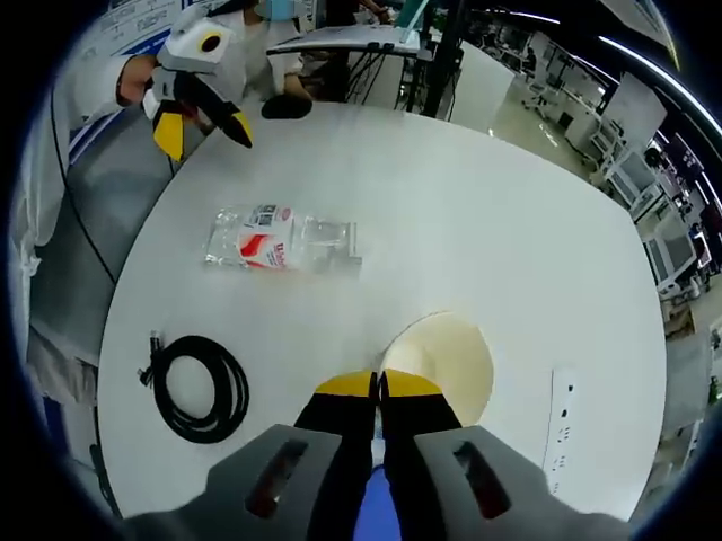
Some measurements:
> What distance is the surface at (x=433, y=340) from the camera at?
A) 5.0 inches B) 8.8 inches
A
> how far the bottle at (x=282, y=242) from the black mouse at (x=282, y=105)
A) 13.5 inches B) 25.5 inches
A
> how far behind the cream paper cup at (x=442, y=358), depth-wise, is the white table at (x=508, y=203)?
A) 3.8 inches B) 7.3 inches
B
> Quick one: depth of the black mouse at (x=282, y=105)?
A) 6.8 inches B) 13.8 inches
B
